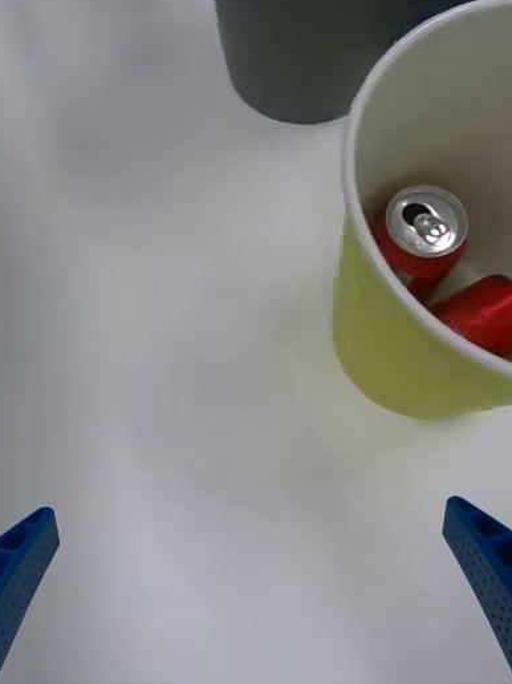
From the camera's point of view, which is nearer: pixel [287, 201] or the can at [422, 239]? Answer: The can at [422, 239].
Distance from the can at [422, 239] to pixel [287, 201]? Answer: 18.5 cm.
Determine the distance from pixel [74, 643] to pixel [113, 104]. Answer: 50.0 cm.
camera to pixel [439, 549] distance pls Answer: 40.8 cm.
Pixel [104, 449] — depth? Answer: 43.0 cm.
